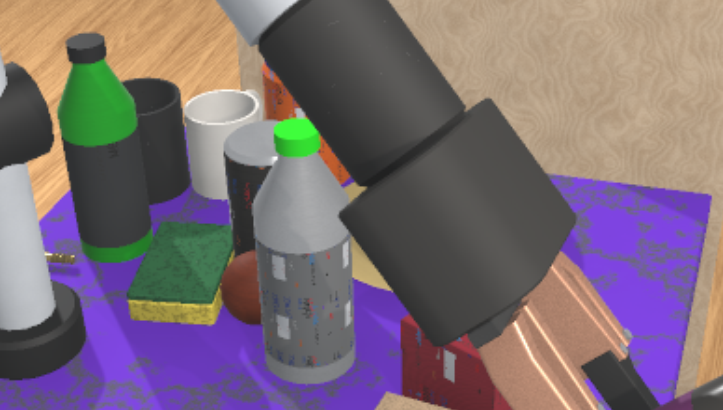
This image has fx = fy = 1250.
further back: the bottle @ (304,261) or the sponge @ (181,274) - The sponge.
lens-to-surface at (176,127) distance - 108.6 centimetres.
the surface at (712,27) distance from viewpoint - 131.6 centimetres.
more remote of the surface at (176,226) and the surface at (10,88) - The surface at (176,226).
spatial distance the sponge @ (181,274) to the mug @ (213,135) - 15.8 centimetres.
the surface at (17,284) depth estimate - 87.6 centimetres.
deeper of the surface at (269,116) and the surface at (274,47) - The surface at (269,116).
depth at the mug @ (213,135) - 107.4 centimetres.
